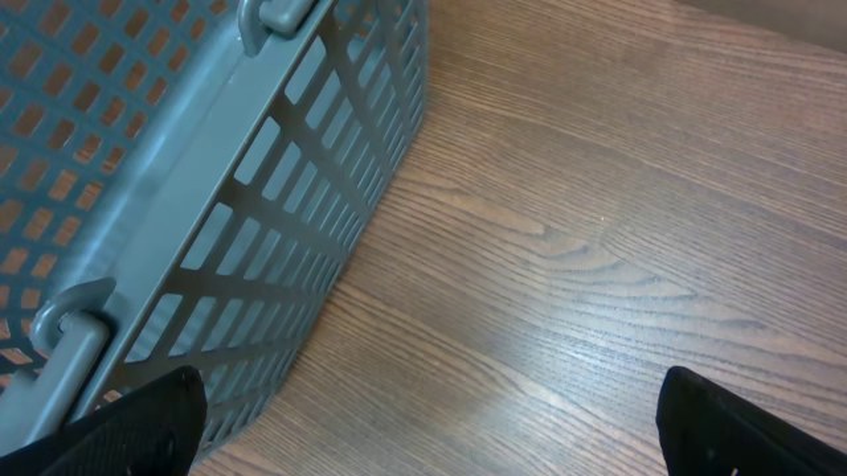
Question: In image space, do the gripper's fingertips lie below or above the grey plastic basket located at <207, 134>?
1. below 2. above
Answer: 1

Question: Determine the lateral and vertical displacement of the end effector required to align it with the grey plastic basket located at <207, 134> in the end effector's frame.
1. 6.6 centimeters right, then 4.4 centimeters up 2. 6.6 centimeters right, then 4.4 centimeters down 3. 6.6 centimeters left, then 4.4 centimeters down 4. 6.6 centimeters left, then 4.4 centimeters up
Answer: 4

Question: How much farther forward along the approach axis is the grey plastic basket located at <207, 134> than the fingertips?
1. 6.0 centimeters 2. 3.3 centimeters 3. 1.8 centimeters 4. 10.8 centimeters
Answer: 1

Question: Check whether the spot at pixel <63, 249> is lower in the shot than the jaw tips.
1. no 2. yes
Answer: 1

